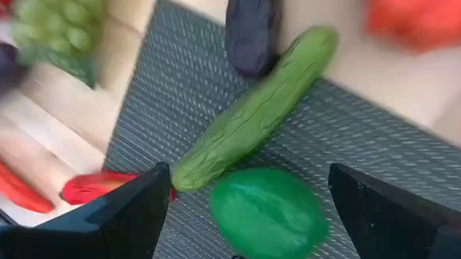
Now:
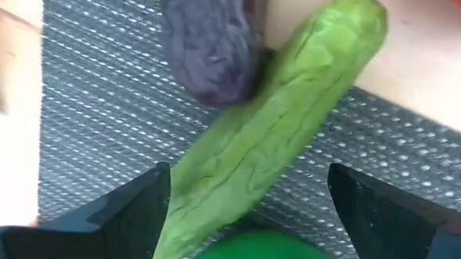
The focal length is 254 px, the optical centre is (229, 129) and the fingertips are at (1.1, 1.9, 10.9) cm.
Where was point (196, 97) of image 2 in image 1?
[238, 71]
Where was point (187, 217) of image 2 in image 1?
[221, 145]
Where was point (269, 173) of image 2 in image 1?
[272, 119]
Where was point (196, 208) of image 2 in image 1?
[228, 138]
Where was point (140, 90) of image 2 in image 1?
[198, 75]
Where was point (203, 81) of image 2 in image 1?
[244, 61]
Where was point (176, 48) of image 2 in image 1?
[232, 43]
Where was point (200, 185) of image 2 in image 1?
[232, 123]
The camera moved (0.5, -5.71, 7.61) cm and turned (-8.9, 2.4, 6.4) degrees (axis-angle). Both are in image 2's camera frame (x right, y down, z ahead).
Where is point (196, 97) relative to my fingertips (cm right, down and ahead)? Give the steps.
Same point in image 1: (238, 71)
Lens distortion: small
With the camera's turn undone = (238, 71) rotated by (8.9, -2.4, -6.4) degrees = (218, 28)
Parallax in y = 28 - 97 = -69 px
Pixels from centre = 28 - 129 = -101 px
Depth = (focal length * move down - pixels from centre * move ahead) / parallax = (254 * (-5.71) - (-101) * 7.61) / (-69) = (-1450.34 - (-768.61)) / (-69) = -681.73 / (-69) = 9.9 cm
Right of the camera = (x - centre x) * depth / focal length = (196 - 229) * 9.9 / 254 = -1.3 cm
Down from the camera = (y - centre y) * depth / focal length = (97 - 129) * 9.9 / 254 = -1.2 cm
From the fingertips = (right, down, depth) - fingertips = (-1.3, -1.2, 9.9) - (1.1, 1.9, 10.9) = (-2.4, -3.1, -1.0) cm
Would closing now pinch that exact spot? no
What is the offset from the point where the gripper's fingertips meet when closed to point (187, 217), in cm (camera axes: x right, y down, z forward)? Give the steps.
Same point in image 1: (221, 145)
Lens distortion: small
With the camera's turn undone = (221, 145) rotated by (8.9, -2.4, -6.4) degrees = (210, 107)
Parallax in y = 107 - 217 = -110 px
Pixels from centre = 107 - 129 = -22 px
Depth = (focal length * move down - pixels from centre * move ahead) / parallax = (254 * (-5.71) - (-22) * 7.61) / (-110) = (-1450.34 - (-167.42)) / (-110) = -1282.92 / (-110) = 11.7 cm
Right of the camera = (x - centre x) * depth / focal length = (187 - 229) * 11.7 / 254 = -1.9 cm
Down from the camera = (y - centre y) * depth / focal length = (217 - 129) * 11.7 / 254 = 4.1 cm
From the fingertips = (right, down, depth) - fingertips = (-1.9, 4.1, 11.7) - (1.1, 1.9, 10.9) = (-3.0, 2.2, 0.8) cm
Would closing now pinch that exact spot? no
